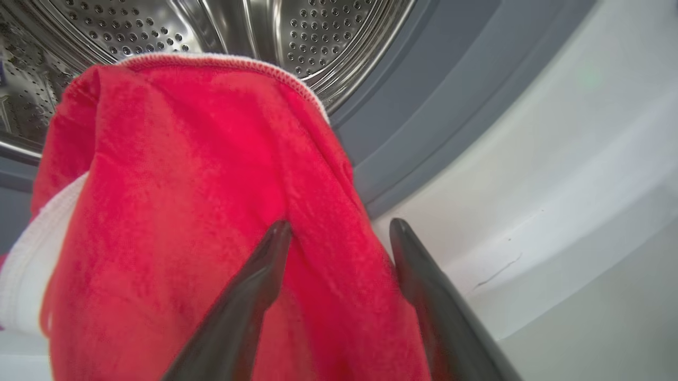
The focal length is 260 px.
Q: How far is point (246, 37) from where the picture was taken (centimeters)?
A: 34.0 cm
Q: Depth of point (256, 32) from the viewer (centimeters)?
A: 33.6 cm
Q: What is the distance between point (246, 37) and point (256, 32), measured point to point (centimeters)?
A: 1.5 cm
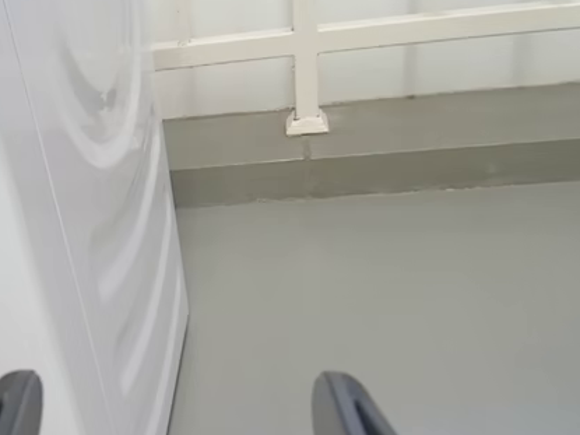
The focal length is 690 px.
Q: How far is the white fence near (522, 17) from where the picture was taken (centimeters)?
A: 134.4 cm
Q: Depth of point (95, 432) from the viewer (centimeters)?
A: 47.8 cm
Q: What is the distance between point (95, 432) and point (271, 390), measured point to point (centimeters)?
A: 38.2 cm
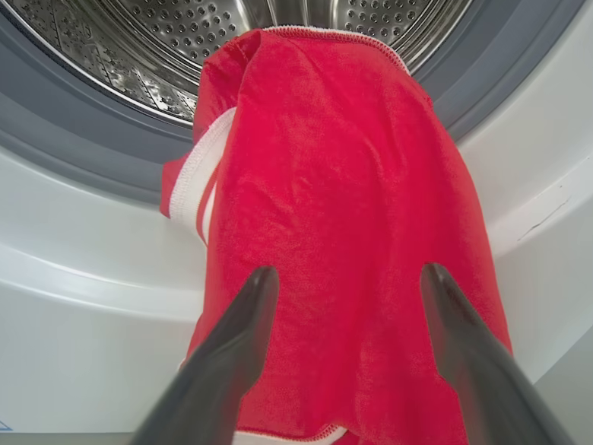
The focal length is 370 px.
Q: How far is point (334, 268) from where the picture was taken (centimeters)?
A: 20.5 cm
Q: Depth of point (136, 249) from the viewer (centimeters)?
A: 25.4 cm
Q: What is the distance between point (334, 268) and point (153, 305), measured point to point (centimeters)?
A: 14.0 cm
